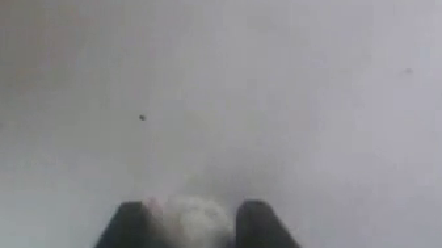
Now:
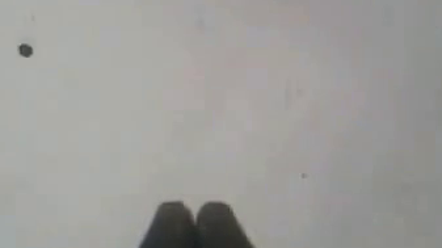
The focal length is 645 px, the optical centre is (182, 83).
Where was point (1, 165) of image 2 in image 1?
out of view
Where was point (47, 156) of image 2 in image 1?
out of view
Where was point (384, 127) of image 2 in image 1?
out of view
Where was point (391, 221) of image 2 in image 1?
out of view
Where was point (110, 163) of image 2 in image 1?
out of view
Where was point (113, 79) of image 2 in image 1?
out of view
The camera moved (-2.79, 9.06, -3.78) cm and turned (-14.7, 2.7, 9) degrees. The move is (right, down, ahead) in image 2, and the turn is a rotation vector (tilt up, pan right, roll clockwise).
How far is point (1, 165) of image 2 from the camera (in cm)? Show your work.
Match in image 1: out of view, so can't triangulate
Depth ≈ 19.3 cm
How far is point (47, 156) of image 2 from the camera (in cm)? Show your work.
Match in image 1: out of view, so can't triangulate
Depth ≈ 19.2 cm
